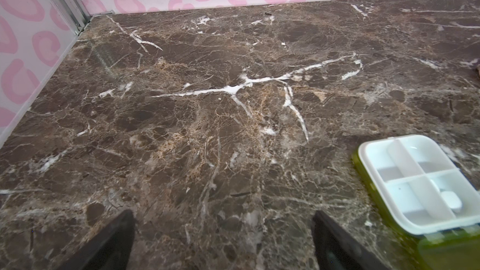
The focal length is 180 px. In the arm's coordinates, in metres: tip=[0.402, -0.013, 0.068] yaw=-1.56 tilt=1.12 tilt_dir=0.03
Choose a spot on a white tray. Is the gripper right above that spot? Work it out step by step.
White tray: at (433, 201)
Where the gripper would land: (225, 235)
Error right in the picture ≈ 0.151 m
Error up in the picture ≈ 0.016 m
Picture right, in the arm's axes = (cos(yaw), sin(yaw)) = (cos(-1.56), sin(-1.56)) = (0.011, -1.000)
Picture up, in the arm's axes = (-sin(yaw), cos(yaw)) = (1.000, 0.011)
Move = error right × picture right + error up × picture up = 0.151 × (0.011, -1.000) + 0.016 × (1.000, 0.011) = (0.018, -0.151) m
New position = tip + move = (0.402, -0.013) + (0.018, -0.151) = (0.420, -0.164) m
Length of the move = √(0.018² + (-0.151)²) = 0.152 m
Lined up (within 0.02 m)? 0.152 ≥ 0.02, so no
